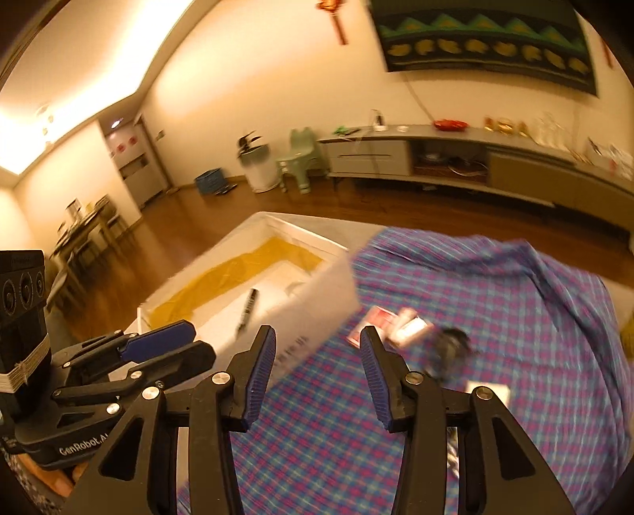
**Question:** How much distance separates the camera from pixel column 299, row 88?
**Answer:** Approximately 1.59 m

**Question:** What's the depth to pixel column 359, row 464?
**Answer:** Approximately 0.20 m

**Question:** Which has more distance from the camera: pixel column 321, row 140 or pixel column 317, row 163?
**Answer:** Pixel column 317, row 163

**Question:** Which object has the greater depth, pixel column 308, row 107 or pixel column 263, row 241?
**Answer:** Pixel column 308, row 107

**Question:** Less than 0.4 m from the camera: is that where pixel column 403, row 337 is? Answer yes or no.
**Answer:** Yes

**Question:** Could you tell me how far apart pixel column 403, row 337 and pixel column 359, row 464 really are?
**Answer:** Approximately 0.17 m

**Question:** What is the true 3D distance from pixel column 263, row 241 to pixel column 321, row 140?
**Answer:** Approximately 1.35 m

